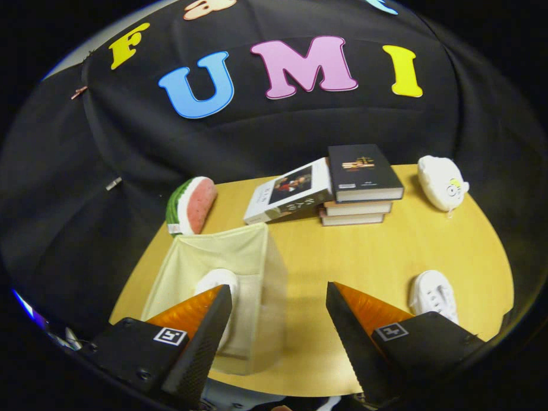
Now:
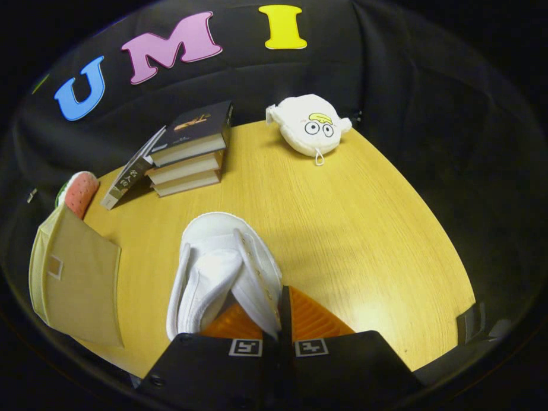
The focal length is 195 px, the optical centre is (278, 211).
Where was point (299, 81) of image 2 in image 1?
[414, 129]
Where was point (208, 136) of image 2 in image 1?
[393, 188]
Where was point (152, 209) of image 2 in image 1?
[319, 237]
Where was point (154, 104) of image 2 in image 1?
[291, 127]
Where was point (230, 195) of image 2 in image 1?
[395, 236]
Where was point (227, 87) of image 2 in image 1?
[362, 127]
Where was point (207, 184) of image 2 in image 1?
[371, 222]
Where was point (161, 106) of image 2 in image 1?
[298, 131]
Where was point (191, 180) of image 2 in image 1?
[361, 217]
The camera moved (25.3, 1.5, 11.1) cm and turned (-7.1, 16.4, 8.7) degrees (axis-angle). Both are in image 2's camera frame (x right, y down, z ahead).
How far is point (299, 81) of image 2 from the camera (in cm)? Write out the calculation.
Match in image 1: (414, 129)
Lens distortion: too large to triangulate
Depth ≈ 58.1 cm
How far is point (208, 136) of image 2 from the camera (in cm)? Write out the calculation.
Match in image 1: (393, 188)
Lens distortion: too large to triangulate
Depth ≈ 31.3 cm
